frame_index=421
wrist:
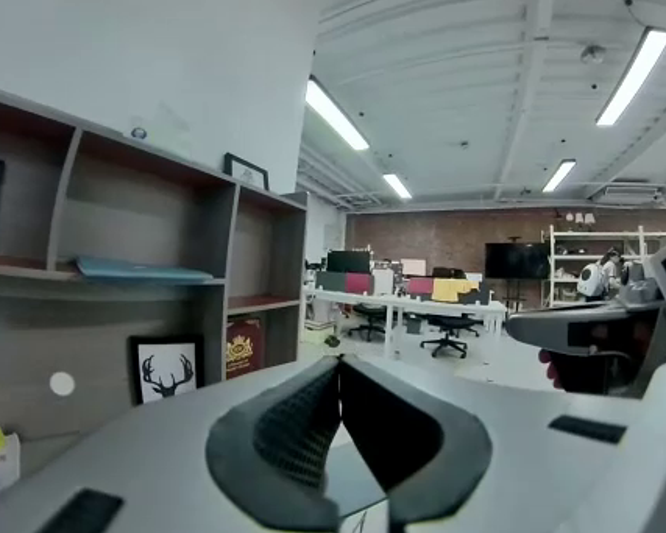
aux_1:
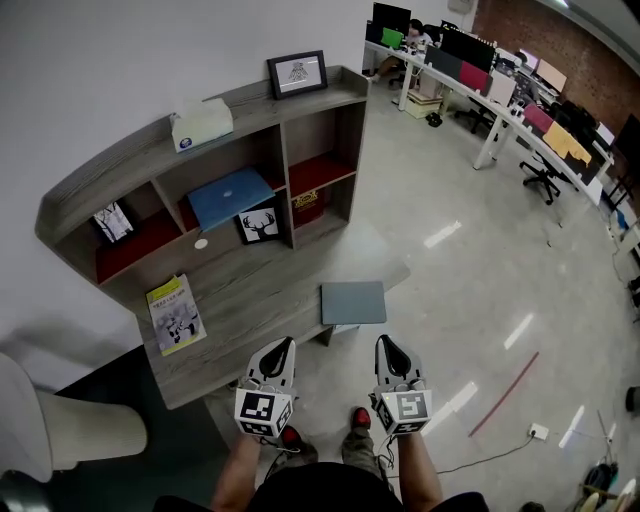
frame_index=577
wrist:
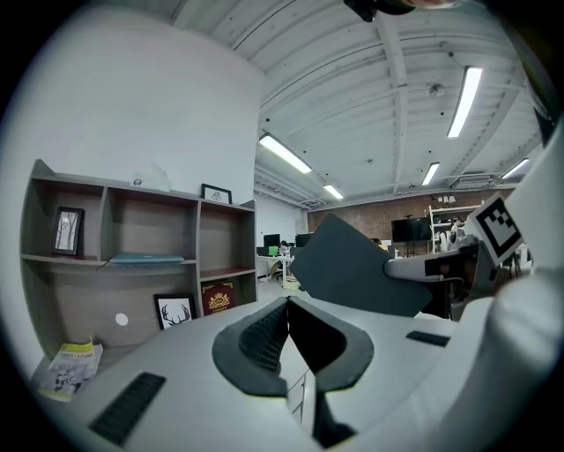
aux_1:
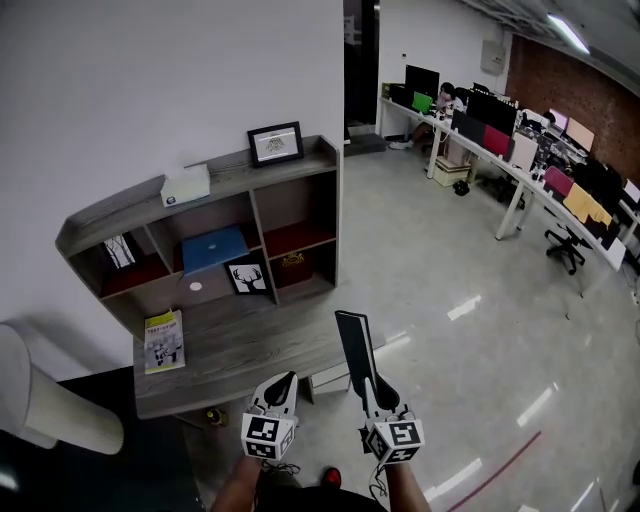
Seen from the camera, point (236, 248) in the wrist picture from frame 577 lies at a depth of 2.2 ft.
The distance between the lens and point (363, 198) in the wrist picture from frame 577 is 15.0 ft.
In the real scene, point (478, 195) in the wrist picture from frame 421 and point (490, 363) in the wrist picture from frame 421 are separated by 11.5 ft, point to point.
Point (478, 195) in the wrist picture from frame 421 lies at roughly 14.5 ft from the camera.
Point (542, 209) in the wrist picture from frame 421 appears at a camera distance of 13.1 ft.
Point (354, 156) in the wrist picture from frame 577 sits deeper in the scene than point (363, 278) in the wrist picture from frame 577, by 7.6 ft.
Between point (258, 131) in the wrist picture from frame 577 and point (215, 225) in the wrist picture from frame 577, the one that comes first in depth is point (215, 225) in the wrist picture from frame 577.
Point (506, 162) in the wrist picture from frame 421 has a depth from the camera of 9.2 ft.
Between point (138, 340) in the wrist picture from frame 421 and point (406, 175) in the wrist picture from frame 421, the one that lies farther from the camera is point (406, 175) in the wrist picture from frame 421.
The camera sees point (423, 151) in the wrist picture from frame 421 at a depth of 10.4 ft.
